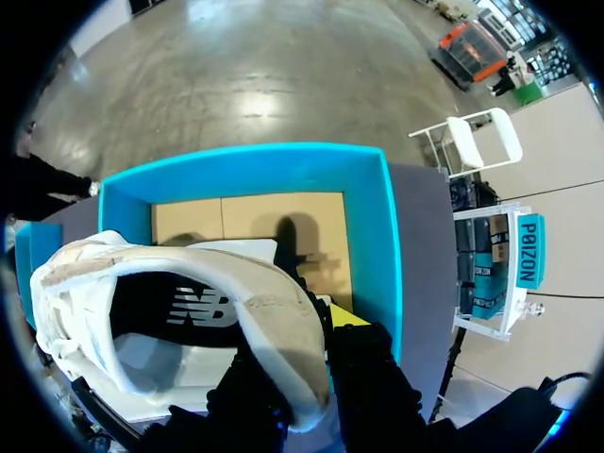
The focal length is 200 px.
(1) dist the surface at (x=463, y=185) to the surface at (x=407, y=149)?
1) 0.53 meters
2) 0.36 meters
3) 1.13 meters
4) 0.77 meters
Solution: 1
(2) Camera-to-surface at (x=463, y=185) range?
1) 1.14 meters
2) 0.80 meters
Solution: 1
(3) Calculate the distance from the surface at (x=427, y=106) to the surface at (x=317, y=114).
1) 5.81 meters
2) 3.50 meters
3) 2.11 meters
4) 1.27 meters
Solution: 4
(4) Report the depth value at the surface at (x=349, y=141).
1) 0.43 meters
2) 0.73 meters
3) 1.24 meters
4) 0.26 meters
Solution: 3
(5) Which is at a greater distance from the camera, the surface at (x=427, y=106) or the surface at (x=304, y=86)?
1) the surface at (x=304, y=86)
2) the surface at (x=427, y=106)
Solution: 2
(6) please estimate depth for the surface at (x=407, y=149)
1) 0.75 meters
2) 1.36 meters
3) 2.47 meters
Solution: 2
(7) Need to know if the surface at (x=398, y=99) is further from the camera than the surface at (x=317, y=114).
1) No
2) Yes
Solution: 2
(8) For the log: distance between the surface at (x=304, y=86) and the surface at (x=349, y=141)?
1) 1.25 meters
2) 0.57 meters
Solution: 2
